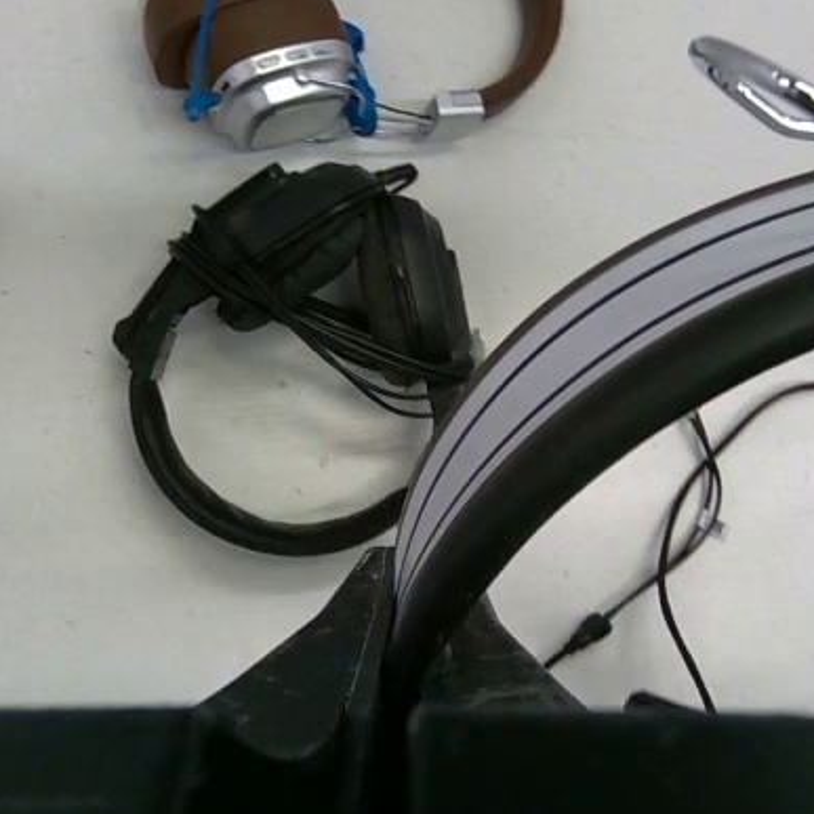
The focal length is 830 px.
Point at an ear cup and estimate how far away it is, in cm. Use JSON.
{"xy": [411, 270], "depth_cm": 36.7}
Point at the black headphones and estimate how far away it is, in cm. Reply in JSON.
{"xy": [289, 232], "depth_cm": 35.1}
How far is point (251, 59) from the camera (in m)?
0.360
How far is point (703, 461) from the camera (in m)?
0.478
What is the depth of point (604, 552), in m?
0.460
